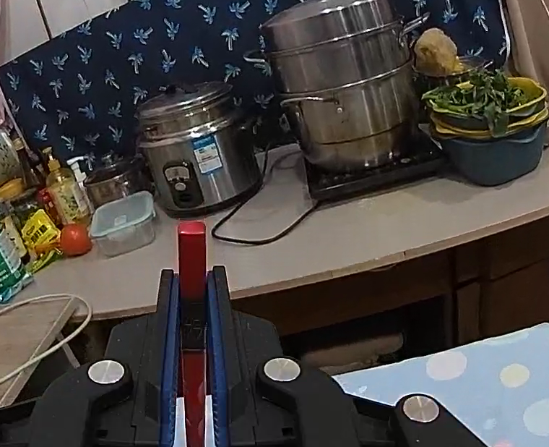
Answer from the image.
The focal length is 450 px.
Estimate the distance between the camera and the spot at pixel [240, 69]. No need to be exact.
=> 111 centimeters
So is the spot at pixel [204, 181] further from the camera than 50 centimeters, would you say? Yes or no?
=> yes
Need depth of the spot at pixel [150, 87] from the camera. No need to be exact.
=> 114 centimeters
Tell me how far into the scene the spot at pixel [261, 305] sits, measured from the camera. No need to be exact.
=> 82 centimeters
